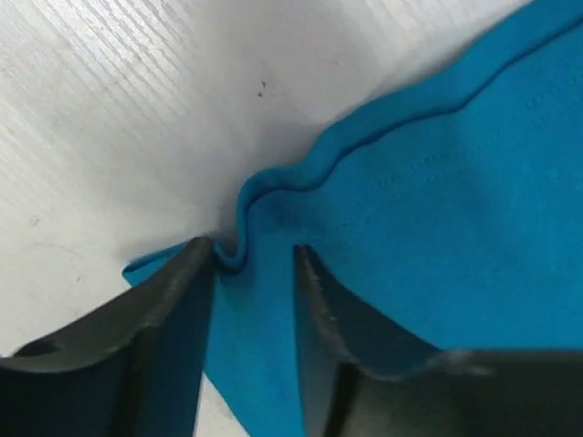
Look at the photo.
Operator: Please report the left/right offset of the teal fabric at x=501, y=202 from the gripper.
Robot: Right by 7.6 cm.
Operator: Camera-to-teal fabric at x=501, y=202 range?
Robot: Approximately 15.8 cm.
